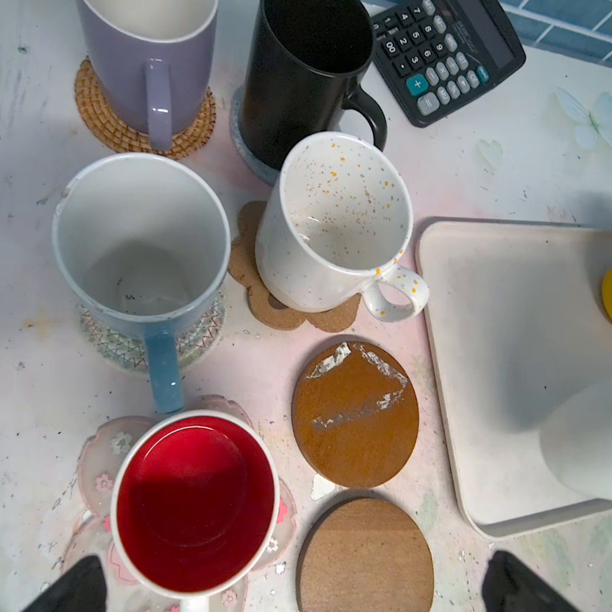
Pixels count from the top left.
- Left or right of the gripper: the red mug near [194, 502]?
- left
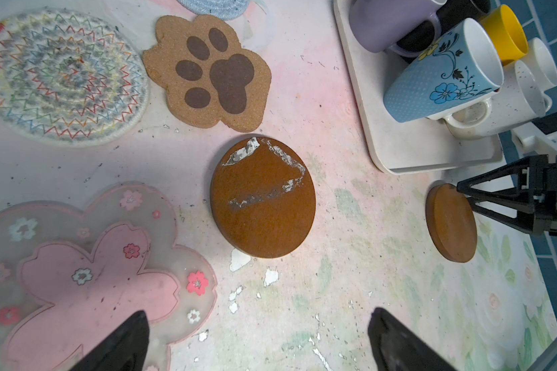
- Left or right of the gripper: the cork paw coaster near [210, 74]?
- left
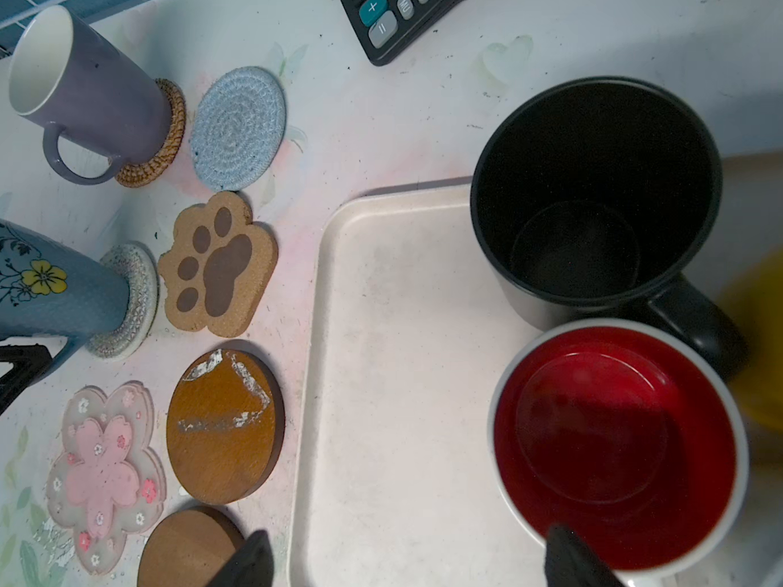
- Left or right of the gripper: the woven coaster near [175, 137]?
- left
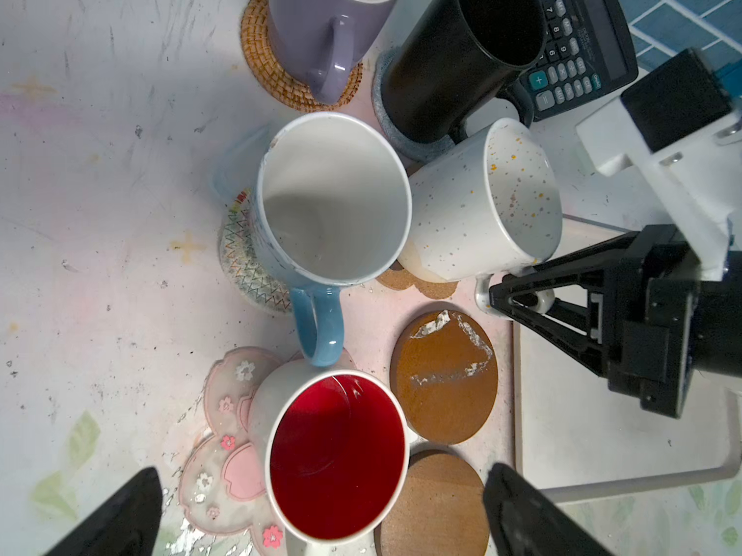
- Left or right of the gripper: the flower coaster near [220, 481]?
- left
